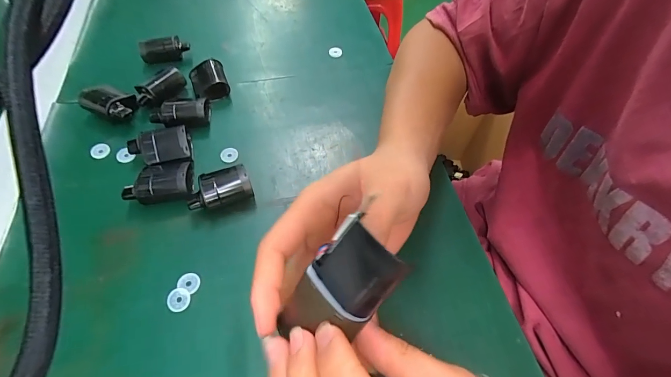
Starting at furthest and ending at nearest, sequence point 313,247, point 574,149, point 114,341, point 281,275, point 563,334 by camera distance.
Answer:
point 563,334 → point 574,149 → point 114,341 → point 313,247 → point 281,275

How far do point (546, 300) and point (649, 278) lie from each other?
3.93 inches

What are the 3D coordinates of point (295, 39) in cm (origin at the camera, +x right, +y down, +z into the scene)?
(-5.3, -19.9, 44.1)

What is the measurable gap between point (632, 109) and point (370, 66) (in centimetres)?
27.7

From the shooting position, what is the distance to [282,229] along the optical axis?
0.629 feet

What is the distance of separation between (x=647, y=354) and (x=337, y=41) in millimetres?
435

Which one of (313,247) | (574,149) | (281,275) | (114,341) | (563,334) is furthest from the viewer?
(563,334)

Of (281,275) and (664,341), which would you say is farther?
(664,341)

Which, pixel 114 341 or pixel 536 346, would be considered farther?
pixel 536 346

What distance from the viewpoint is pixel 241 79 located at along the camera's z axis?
400 mm

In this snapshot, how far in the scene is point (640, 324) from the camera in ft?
0.77

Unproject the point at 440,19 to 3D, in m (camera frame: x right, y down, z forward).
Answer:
(0.105, -0.170, 0.330)

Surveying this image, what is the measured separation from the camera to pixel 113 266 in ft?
0.89

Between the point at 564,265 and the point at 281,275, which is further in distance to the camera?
the point at 564,265

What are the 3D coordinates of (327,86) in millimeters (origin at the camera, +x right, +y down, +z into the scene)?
(-9, -123, 397)

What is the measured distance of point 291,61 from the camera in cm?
41.7

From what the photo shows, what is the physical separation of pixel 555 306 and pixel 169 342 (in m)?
0.32

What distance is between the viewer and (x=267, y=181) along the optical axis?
316 mm

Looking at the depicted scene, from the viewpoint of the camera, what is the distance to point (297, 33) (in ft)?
1.48

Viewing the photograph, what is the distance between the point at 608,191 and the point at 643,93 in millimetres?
65

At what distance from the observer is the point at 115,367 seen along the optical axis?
0.23m

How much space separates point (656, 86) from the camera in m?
0.19

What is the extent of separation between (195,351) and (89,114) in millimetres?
274
